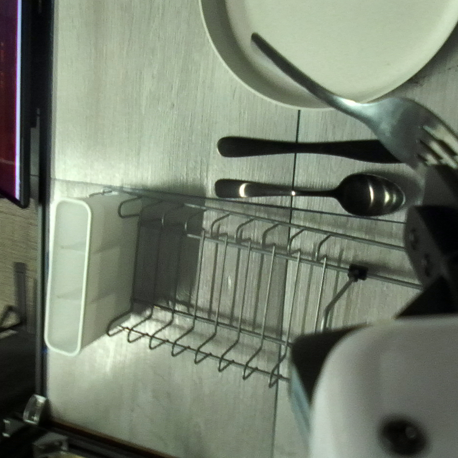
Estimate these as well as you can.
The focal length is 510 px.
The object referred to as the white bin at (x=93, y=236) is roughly 15 cm long.
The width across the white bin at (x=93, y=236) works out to 9 cm.
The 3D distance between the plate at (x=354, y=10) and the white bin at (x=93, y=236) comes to 32 cm.
